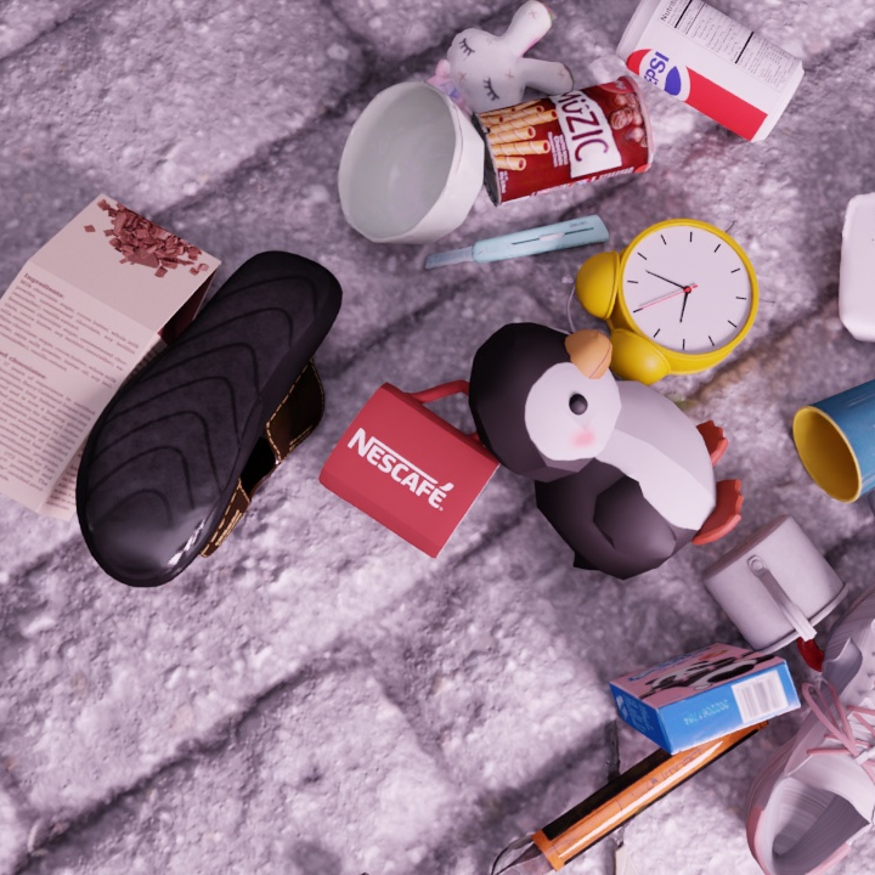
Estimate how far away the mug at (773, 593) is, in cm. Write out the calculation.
Opposite edges: (741, 544), (813, 637)
Physical span ≈ 8.3 cm
Apparent span = √((813 - 741)² + (637 - 544)²) = 118 px
Focal length ≈ 1120 px
Distance = focal length · physical span / apparent span = 1120 · 8.3 / 118 = 78.8 cm
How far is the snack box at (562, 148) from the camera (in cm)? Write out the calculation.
Opposite edges: (485, 158), (648, 120)
Physical span ≈ 12.5 cm
Apparent span = √((648 - 485)² + (158 - 120)²) = 167 px
Distance = focal length · physical span / apparent span = 1120 · 12.5 / 167 = 83.8 cm
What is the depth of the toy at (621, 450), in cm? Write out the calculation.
Opposite edges: (500, 327), (673, 557)
Physical span ≈ 19.2 cm
Apparent span = √((673 - 500)² + (557 - 327)²) = 288 px
Distance = focal length · physical span / apparent span = 1120 · 19.2 / 288 = 74.7 cm
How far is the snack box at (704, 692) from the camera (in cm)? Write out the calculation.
Opposite edges: (620, 719), (786, 662)
Physical span ≈ 11.7 cm
Apparent span = √((786 - 620)² + (719 - 662)²) = 176 px
Distance = focal length · physical span / apparent span = 1120 · 11.7 / 176 = 74.5 cm
